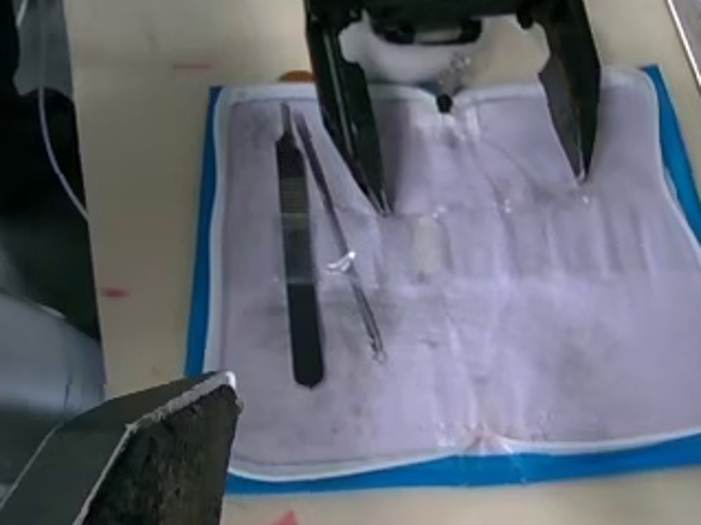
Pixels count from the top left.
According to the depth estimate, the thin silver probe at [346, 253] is 29.1 centimeters from the camera.
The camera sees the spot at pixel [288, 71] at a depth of 35.0 centimeters.
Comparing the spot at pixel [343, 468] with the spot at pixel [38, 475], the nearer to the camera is the spot at pixel [38, 475].
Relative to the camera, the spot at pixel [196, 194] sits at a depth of 31.4 centimeters.
